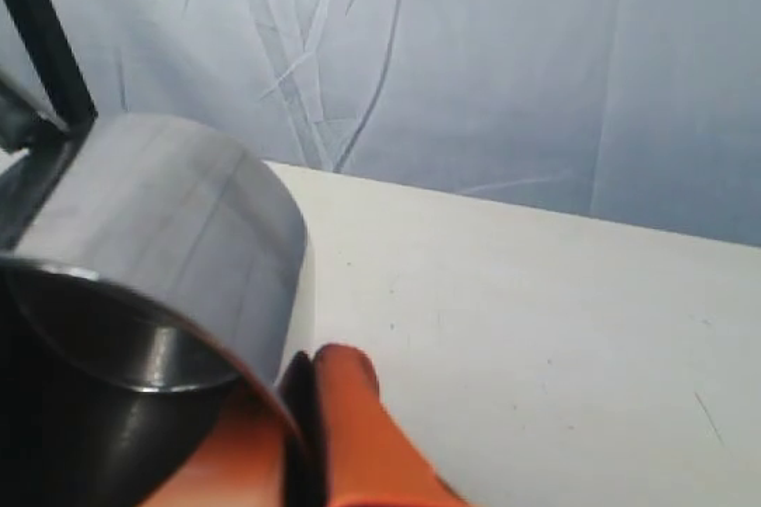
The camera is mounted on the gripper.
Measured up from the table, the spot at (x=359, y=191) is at 0.0cm.
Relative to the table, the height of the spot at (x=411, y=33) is 8.7cm.
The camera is 35.5cm above the table.
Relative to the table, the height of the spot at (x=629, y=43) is 9.6cm.
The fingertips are 25.4cm off the table.
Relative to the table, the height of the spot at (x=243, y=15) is 8.7cm.
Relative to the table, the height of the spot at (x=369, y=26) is 9.0cm.
